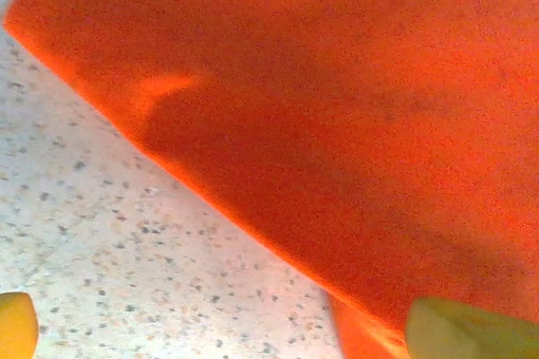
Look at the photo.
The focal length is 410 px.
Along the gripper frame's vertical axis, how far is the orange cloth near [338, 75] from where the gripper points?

2.9 centimeters up.

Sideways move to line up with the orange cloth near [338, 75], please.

4.9 centimeters to the right.

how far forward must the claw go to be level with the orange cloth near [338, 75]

Approximately 10.2 centimeters.

